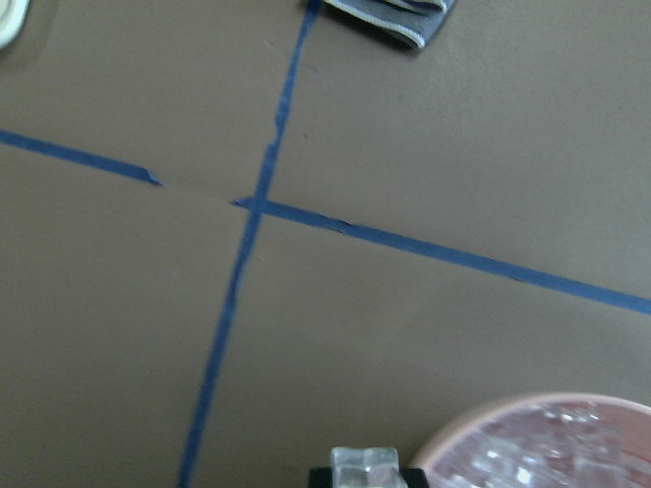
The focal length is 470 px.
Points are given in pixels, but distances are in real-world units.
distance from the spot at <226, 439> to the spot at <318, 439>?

~6.5 cm.

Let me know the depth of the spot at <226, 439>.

~33.0 cm.

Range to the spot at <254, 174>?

~34.4 cm.

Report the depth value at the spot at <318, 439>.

~32.6 cm.

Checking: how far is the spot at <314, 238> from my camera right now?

~33.7 cm.

